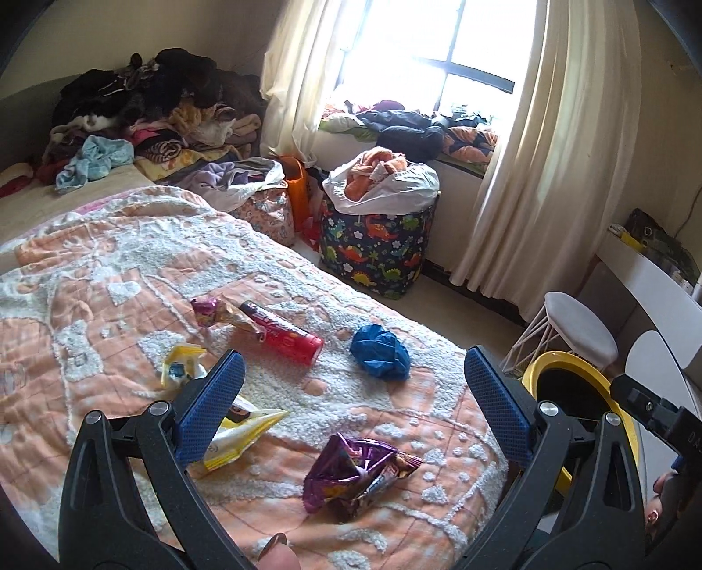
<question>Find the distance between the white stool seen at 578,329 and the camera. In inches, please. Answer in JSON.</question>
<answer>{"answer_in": 22.4}</answer>
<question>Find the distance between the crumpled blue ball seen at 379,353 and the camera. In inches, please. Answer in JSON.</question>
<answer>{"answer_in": 10.3}</answer>
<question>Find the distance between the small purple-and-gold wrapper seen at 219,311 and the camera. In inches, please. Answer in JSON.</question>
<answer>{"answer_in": 9.1}</answer>
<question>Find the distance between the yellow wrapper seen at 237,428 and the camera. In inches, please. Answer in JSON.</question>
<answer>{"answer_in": 6.0}</answer>
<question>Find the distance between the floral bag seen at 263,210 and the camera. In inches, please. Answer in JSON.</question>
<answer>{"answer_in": 46.6}</answer>
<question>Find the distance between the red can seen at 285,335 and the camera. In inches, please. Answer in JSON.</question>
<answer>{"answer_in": 9.5}</answer>
